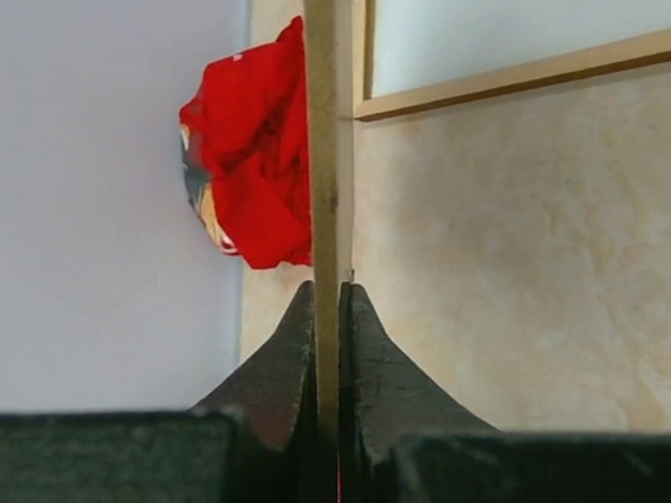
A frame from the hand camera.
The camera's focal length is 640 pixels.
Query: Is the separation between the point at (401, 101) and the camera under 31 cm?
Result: No
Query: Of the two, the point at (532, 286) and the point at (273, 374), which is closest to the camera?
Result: point at (273, 374)
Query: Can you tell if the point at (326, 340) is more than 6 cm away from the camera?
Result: Yes
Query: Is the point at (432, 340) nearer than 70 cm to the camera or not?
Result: Yes
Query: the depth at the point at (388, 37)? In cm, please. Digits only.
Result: 60.3
